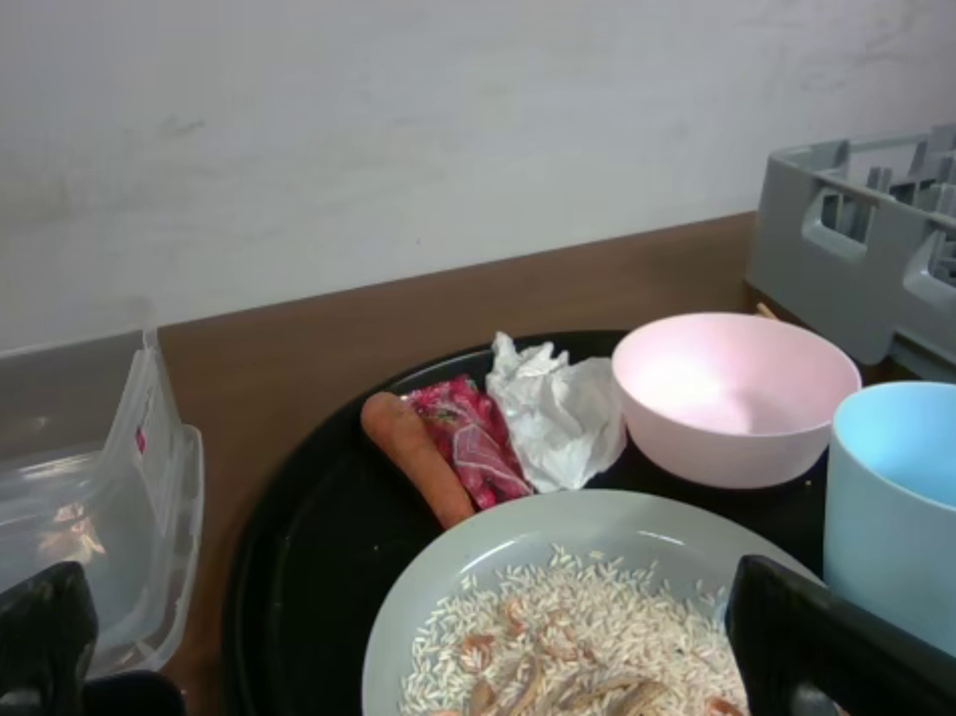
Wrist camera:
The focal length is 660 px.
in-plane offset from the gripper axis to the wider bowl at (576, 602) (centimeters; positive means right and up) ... (6.9, -14.5)
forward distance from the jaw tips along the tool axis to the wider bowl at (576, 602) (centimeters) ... 13.8
